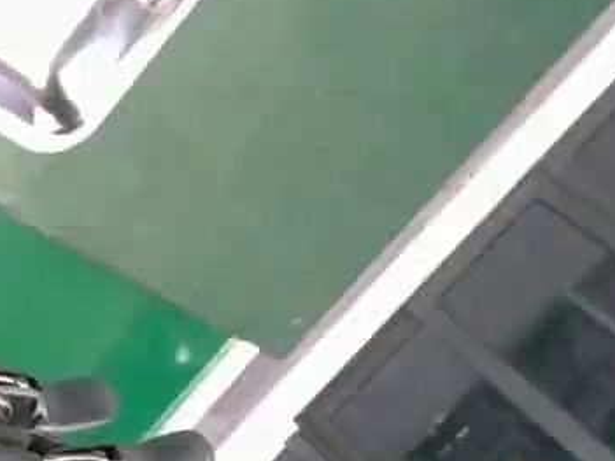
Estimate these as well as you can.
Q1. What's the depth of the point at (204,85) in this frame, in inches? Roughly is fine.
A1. 16

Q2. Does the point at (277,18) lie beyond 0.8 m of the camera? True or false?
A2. False

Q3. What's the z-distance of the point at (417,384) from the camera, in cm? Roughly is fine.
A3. 258

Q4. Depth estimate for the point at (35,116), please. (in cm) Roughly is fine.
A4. 24

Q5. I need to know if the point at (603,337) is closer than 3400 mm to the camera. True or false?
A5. True

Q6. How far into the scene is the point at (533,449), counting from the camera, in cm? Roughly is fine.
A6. 243

